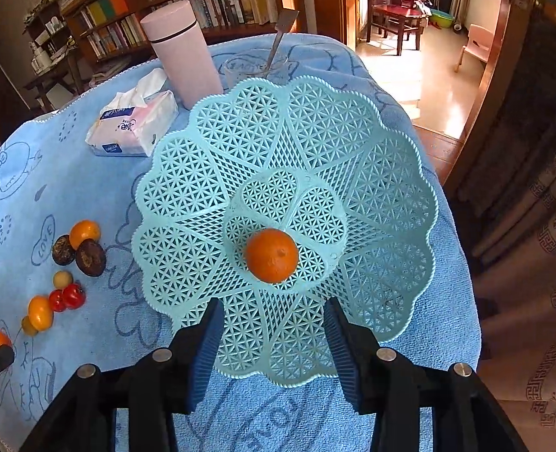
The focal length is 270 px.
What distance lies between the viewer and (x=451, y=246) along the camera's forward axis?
0.181m

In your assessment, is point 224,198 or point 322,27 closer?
point 224,198

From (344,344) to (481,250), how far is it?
99.9 centimetres

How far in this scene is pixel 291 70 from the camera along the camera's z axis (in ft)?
1.116

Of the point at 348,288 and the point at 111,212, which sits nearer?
the point at 348,288

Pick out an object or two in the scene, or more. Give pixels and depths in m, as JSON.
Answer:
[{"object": "pale turquoise lattice plastic basket", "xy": [361, 171], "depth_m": 0.187}, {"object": "small orange tangerine", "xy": [273, 254], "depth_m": 0.172}]

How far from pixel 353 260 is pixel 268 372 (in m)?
0.098

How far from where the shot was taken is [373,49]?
1.876 m

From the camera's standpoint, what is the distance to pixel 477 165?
765mm

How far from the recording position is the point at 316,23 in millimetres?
975

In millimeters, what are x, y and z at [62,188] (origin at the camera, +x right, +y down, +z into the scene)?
(-343, -64, 316)

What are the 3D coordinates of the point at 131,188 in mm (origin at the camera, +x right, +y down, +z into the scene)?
(-177, -47, 285)

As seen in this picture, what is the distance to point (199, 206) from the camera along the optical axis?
0.625ft

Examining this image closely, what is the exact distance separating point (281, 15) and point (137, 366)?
350mm

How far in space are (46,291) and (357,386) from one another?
373 millimetres

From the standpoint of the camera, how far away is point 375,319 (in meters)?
0.150

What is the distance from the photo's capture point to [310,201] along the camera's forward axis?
0.205 metres

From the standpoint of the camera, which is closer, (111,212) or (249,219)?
(249,219)
